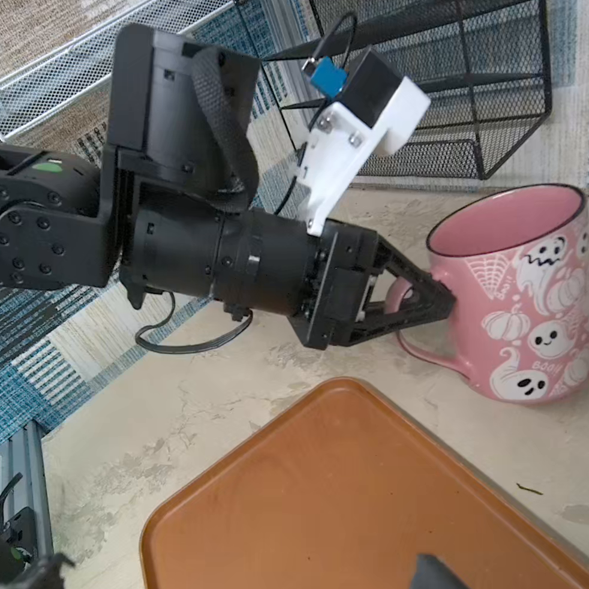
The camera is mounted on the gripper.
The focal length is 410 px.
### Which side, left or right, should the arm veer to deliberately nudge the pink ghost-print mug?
right

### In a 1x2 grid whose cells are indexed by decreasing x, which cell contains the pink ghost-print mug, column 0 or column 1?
column 0

